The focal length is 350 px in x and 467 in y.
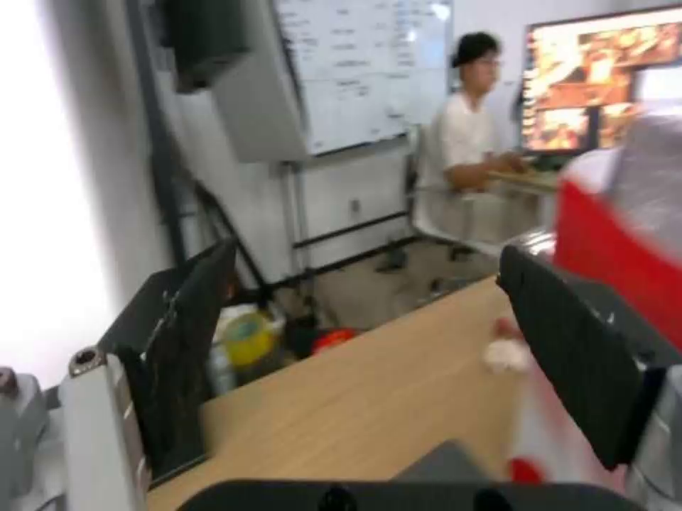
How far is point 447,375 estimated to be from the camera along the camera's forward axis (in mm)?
578

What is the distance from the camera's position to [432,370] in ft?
1.954

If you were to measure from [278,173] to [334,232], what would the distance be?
24.78 inches

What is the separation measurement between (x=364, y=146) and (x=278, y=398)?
2.834 m

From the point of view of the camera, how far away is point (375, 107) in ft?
9.930

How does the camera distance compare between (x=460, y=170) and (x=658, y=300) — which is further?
(x=460, y=170)

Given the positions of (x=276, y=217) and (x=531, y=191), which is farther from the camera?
(x=276, y=217)

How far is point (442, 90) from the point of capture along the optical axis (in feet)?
10.965

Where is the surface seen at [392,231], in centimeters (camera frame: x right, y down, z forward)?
(48.4, -17.3, 340.3)

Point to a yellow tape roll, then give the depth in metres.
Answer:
(249,338), 0.867 metres

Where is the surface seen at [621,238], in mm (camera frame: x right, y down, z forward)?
(155, -7, 191)

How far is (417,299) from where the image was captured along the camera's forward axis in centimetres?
259.0

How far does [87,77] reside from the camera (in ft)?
1.839

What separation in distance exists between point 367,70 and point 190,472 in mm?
2878

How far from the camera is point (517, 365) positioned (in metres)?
0.570

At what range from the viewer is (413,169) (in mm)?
2345

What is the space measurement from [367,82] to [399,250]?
1156 mm

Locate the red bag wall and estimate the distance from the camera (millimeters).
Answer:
(611,241), 199 millimeters
